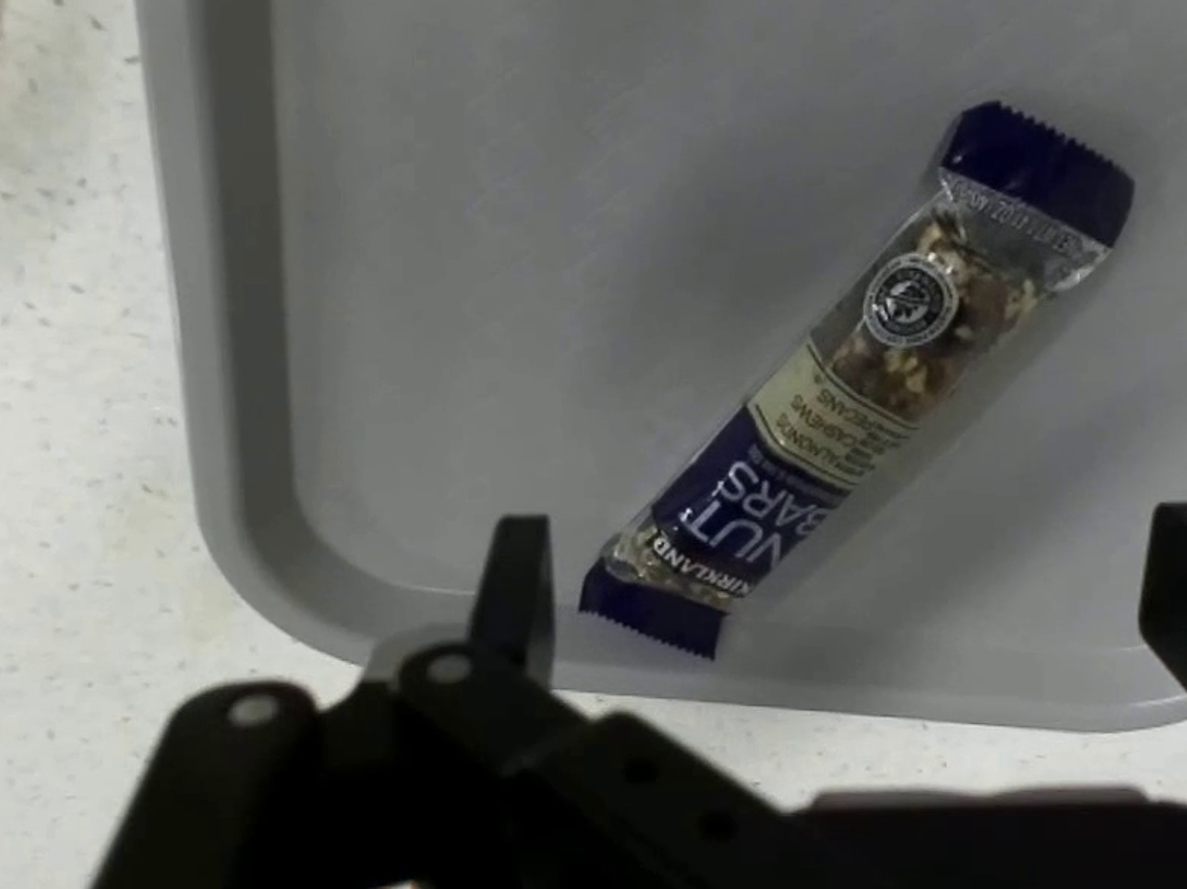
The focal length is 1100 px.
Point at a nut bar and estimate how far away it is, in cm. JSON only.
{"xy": [1018, 224], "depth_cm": 22.8}
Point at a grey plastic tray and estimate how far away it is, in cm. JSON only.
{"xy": [554, 118], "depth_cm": 22.6}
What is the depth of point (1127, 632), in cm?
32.5
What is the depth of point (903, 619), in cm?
32.0
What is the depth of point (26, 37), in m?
0.216
